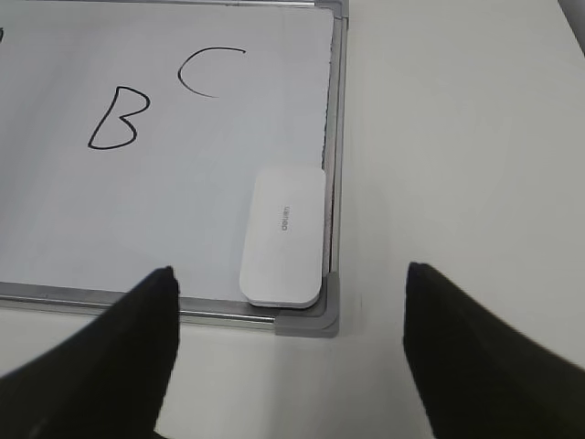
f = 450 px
**Question:** Which object has the greater depth, the spot at pixel [449, 371] or the spot at pixel [2, 158]?
**Answer:** the spot at pixel [2, 158]

**Question:** So which is further, the spot at pixel [426, 400] or the spot at pixel [550, 195]?
**Answer:** the spot at pixel [550, 195]

**Question:** What's the distance from my viewpoint to the eraser at [284, 234]? A rough figure will do. Write numbers in words.
**Answer:** thirty-six centimetres

**Question:** The spot at pixel [175, 206] — depth? A rough figure will do. Write numbers in words.
**Answer:** forty centimetres

**Question:** how far apart the eraser at [284, 234] and the spot at pixel [2, 158]
A rough figure will do. Write numbers in words.
**Answer:** twenty-nine centimetres

**Question:** distance camera the spot at pixel [486, 257]
A rough figure will do. Write numbers in words.
**Answer:** thirty-six centimetres

